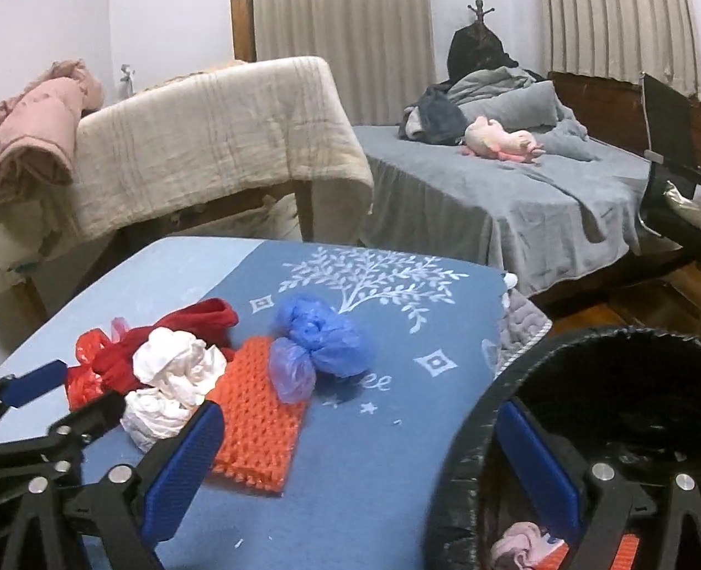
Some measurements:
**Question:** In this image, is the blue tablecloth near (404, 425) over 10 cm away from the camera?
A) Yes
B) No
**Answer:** A) Yes

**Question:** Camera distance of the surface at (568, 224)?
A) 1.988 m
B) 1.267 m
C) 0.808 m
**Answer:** C) 0.808 m

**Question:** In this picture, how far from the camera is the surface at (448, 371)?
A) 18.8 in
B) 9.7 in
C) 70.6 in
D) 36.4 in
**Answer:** B) 9.7 in

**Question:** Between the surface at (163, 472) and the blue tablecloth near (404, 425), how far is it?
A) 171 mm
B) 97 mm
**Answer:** A) 171 mm

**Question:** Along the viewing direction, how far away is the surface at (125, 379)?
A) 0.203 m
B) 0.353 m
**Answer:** A) 0.203 m

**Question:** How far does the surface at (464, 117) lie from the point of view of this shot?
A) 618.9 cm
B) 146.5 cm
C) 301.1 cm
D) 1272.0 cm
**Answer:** B) 146.5 cm

